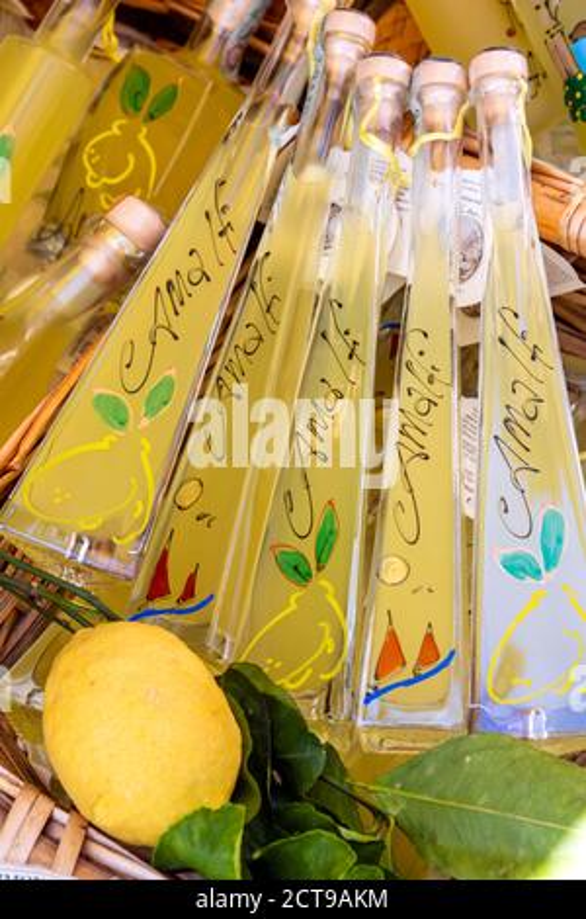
Tell me how far into the scene the yellow lemon fruit sits, measured from the camera. around 0.717 m
Can you estimate how wide the yellow lemon fruit actually is? around 0.074 m
The tall glass bottle located at 422,464 — real length? around 0.280 m
how far between the tall glass bottle located at 422,464 and the yellow lemon fruit located at 139,730 around 0.187 m
